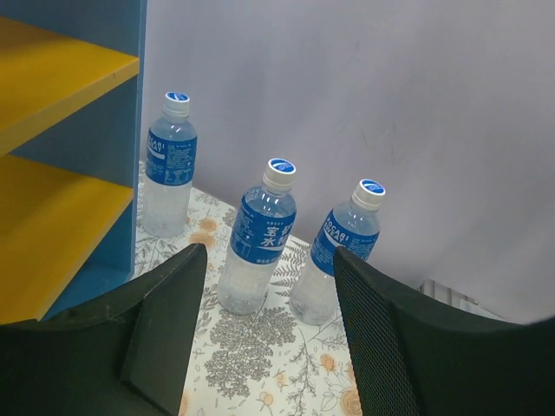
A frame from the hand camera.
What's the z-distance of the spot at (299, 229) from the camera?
63.1 centimetres from the camera.
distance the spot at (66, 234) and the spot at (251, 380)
Estimated: 24.3 centimetres.
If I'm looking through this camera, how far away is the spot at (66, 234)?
Its depth is about 28.3 centimetres.
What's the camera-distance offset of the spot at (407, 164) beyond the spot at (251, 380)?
Roughly 13.1 centimetres farther from the camera.
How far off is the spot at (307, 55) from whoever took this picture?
It's about 48.4 centimetres away.
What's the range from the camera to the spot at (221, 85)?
55.6 centimetres or so.
